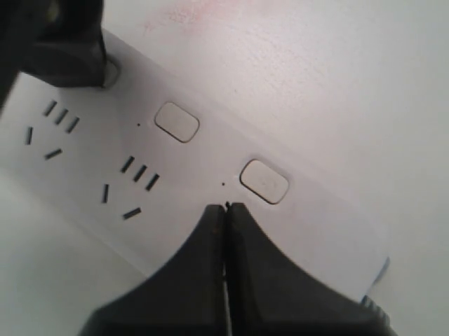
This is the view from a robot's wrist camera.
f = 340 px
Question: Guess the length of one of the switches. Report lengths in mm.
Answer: around 21 millimeters

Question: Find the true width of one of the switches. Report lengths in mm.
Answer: around 13 millimeters

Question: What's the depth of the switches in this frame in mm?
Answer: around 148 millimeters

